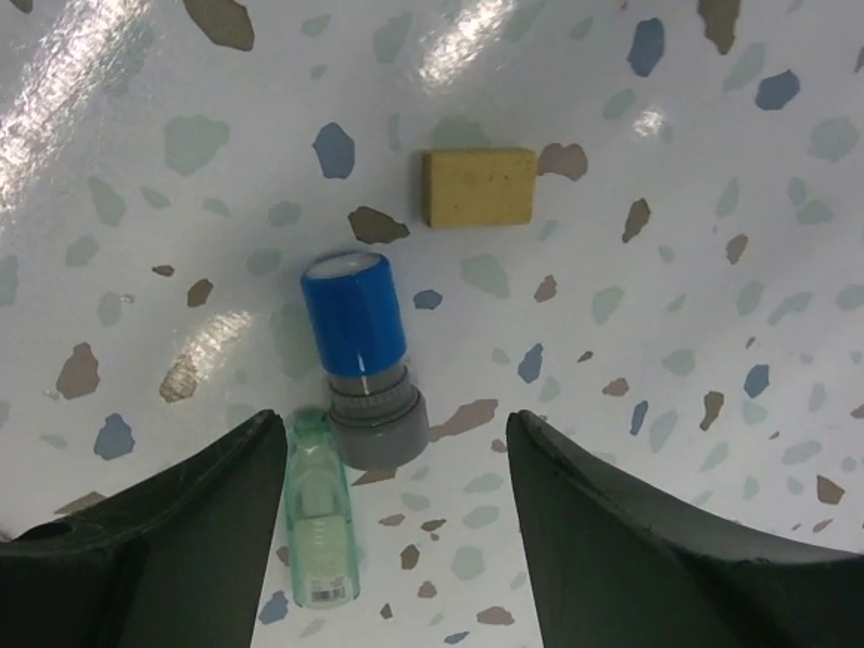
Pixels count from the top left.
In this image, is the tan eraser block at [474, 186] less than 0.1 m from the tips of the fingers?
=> Yes
